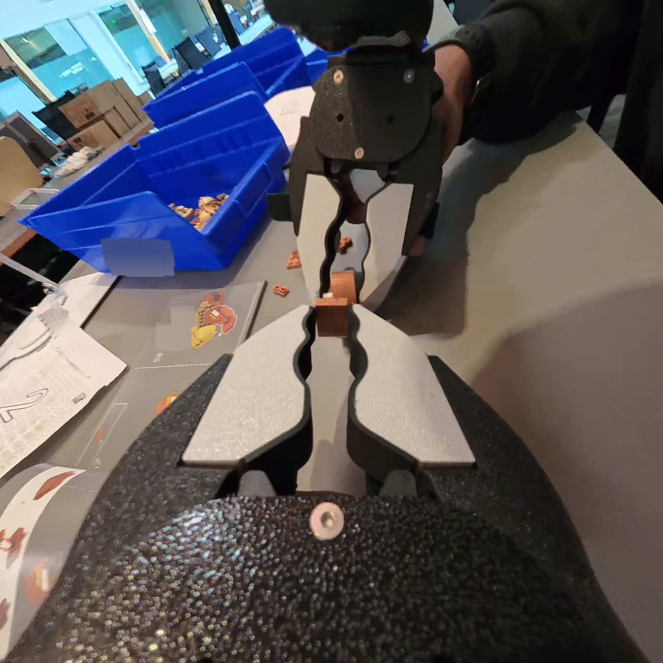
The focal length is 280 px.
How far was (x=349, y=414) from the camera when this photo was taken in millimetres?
73

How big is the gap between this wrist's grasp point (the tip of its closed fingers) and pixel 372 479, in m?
0.093

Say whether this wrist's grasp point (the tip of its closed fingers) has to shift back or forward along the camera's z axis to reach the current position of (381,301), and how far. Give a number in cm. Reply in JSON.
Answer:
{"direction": "forward", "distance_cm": 7.4}

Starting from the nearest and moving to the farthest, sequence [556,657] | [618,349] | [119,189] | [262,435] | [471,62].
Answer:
1. [556,657]
2. [262,435]
3. [618,349]
4. [471,62]
5. [119,189]

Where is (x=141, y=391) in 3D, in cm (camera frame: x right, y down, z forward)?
(-16.9, 5.3, 24.8)

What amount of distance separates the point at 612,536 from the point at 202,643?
0.496ft

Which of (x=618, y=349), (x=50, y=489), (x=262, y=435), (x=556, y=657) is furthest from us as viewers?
(x=50, y=489)

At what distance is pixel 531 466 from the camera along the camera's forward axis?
0.203 feet

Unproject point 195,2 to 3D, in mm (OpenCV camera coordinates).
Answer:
(-2275, -5508, 4658)

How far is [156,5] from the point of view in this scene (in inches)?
182.43

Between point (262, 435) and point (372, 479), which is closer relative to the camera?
point (262, 435)

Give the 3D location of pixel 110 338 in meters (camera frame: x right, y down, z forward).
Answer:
(-0.259, 0.008, 0.326)

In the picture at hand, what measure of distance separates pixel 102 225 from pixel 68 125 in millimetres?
2785

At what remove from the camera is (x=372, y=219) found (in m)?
0.177

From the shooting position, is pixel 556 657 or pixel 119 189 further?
pixel 119 189

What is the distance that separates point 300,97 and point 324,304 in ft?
1.551

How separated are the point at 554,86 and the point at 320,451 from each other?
32.7 cm

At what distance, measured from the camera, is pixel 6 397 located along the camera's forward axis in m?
0.297

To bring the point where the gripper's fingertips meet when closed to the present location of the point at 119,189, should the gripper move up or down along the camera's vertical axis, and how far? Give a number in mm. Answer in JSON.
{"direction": "up", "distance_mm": 221}

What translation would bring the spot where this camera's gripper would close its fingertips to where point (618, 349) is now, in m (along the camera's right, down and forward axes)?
(0.149, 0.020, 0.001)

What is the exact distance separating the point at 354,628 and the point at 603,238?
0.248m

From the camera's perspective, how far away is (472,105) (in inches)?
8.38

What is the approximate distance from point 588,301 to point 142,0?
771.4 centimetres

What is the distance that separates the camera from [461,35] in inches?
7.46

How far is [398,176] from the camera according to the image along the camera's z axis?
0.166 metres

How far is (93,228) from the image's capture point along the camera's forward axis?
31.7 centimetres

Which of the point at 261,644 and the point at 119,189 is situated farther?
the point at 119,189
